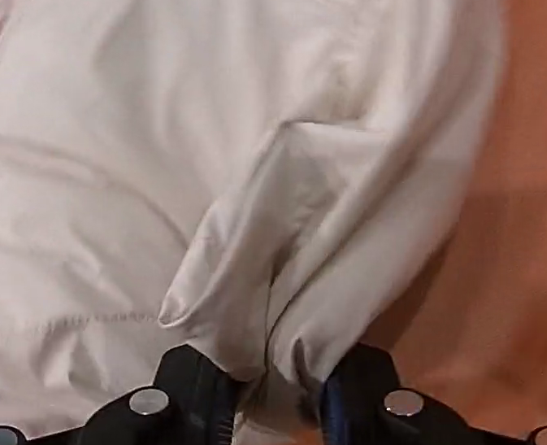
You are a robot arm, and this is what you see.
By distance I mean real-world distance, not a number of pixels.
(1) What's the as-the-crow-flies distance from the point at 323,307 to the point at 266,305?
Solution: 0.4 inches.
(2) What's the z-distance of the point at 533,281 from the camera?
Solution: 5.6 inches.
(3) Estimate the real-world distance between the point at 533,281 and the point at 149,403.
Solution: 4.7 inches.
